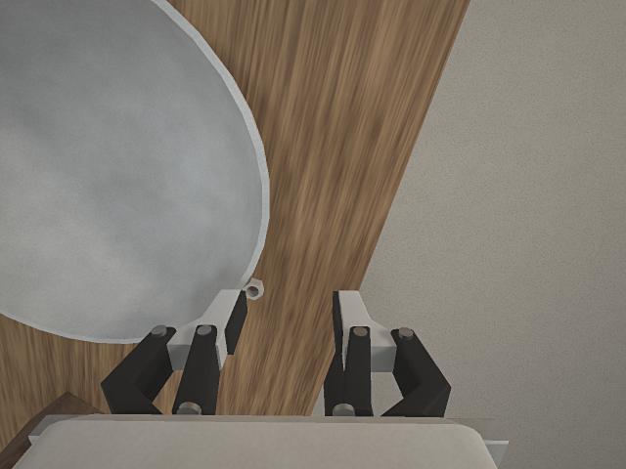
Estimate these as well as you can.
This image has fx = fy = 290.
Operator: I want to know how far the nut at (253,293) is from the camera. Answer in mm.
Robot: Looks like 209 millimeters.
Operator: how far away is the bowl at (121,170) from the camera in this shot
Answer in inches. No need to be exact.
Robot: I'd say 7 inches.
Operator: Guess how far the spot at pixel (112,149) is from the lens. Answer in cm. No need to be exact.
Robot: About 17 centimeters from the camera.
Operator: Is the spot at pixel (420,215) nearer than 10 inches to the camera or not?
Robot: no
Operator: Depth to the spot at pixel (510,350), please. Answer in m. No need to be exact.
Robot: Maybe 1.08 meters.
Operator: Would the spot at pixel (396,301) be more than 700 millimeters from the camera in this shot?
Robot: yes
